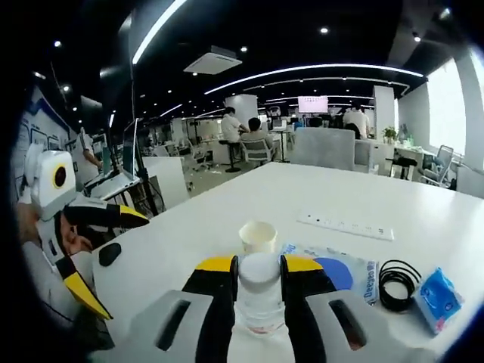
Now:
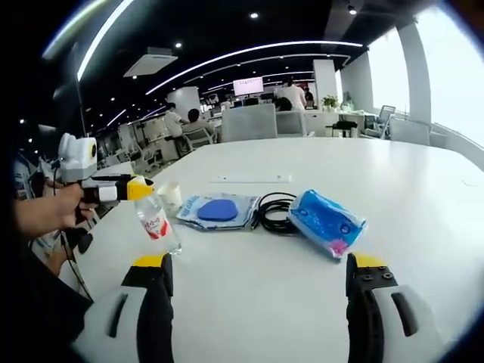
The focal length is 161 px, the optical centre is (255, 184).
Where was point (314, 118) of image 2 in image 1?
[375, 149]
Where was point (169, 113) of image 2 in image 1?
[227, 116]
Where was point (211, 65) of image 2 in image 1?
[274, 76]
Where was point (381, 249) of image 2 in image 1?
out of view
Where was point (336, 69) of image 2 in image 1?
[395, 98]
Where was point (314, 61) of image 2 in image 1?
[375, 87]
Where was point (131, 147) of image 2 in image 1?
[182, 141]
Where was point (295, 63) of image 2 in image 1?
[356, 87]
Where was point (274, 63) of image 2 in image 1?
[335, 84]
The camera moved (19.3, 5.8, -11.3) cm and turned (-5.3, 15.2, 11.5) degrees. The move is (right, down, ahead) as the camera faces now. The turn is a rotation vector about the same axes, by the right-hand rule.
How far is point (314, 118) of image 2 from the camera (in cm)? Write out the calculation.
Same point in image 1: (375, 149)
Lens distortion: too large to triangulate
Depth ≈ 294.4 cm
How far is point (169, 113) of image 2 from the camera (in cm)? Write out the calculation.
Same point in image 1: (227, 116)
Lens distortion: too large to triangulate
Depth ≈ 334.0 cm
